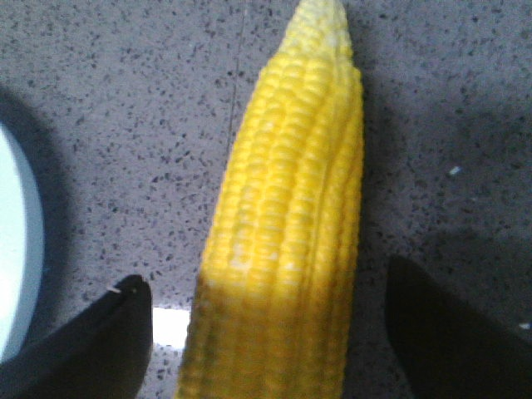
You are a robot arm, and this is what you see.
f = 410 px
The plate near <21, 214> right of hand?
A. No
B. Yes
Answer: A
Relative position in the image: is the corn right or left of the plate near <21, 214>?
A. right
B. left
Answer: A
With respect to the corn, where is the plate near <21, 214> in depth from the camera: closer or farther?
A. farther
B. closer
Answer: A
